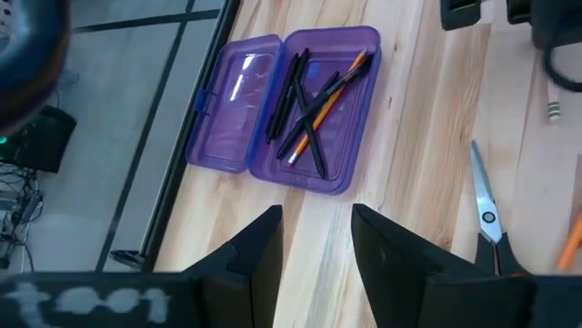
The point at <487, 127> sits 31 centimetres from the camera.
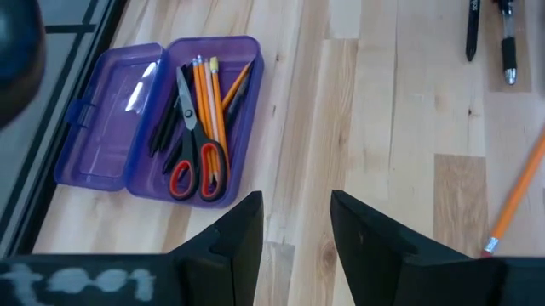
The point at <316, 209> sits 30 centimetres from the camera.
